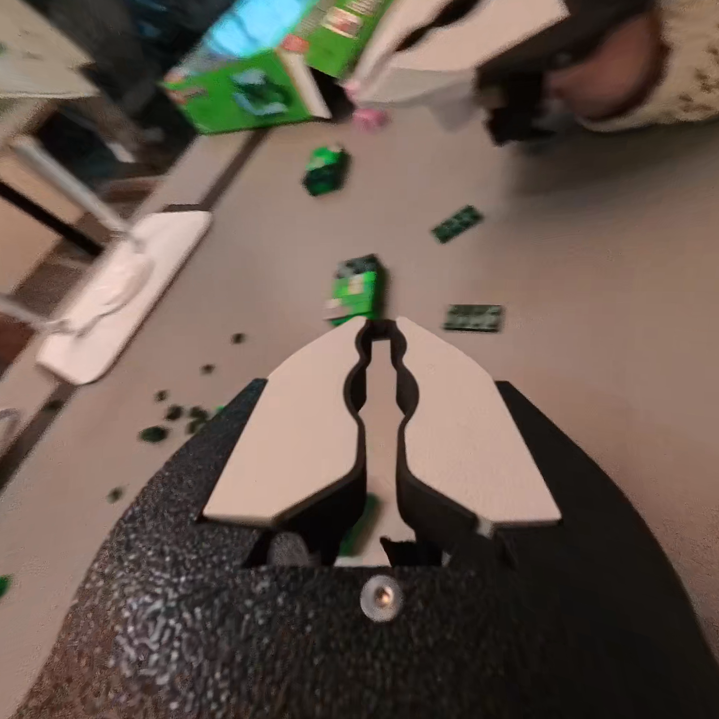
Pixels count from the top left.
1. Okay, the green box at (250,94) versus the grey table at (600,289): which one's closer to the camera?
the grey table
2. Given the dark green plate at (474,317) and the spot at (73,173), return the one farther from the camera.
the spot at (73,173)
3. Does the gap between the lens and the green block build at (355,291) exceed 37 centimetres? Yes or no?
no
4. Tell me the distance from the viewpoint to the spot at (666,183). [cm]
18.5 centimetres
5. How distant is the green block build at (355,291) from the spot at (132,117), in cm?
303.7 centimetres
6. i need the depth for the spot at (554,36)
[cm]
14.2 centimetres
